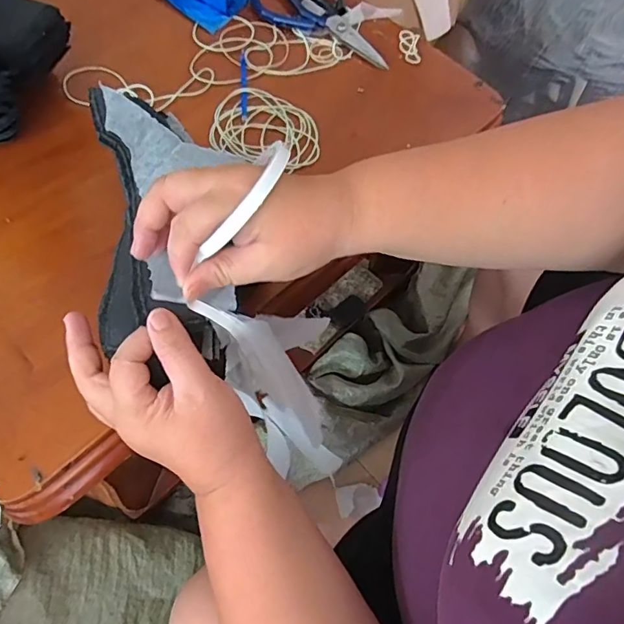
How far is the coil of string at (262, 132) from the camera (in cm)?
49.6
